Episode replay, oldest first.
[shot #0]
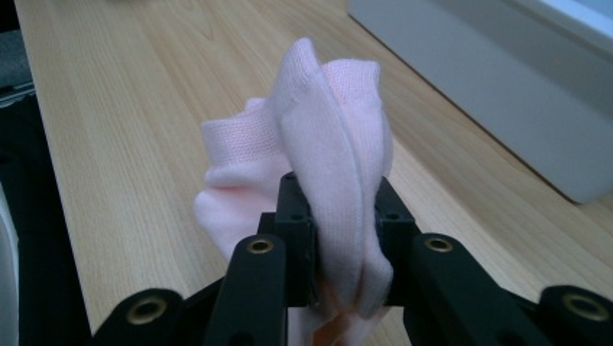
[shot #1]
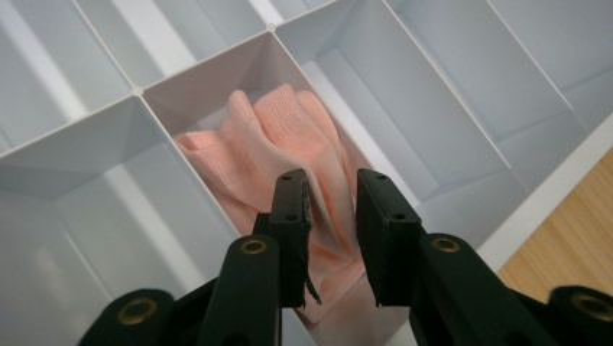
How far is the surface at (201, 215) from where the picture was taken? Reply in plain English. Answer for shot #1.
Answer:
Around 15.6 cm.
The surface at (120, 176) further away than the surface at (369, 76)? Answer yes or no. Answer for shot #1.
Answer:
No
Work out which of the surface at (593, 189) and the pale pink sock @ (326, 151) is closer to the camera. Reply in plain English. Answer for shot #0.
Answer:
That's the pale pink sock @ (326, 151).
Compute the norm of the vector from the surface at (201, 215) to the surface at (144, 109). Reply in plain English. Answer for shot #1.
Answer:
I get 5.9 cm.
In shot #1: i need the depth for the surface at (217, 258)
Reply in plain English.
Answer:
Looks like 15.4 cm.
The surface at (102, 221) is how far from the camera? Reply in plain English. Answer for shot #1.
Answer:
It's 14.5 cm away.
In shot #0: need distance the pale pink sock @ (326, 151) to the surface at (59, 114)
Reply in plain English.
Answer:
I get 20.5 cm.
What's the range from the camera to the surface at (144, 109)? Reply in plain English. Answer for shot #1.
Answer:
It's about 11.9 cm away.
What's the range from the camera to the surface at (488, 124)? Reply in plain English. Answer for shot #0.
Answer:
That's 18.9 cm.
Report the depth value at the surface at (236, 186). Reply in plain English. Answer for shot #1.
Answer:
It's roughly 12.0 cm from the lens.
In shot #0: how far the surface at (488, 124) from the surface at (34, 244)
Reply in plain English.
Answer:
~29.2 cm
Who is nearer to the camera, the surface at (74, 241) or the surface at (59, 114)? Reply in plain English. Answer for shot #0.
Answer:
Closer: the surface at (74, 241)
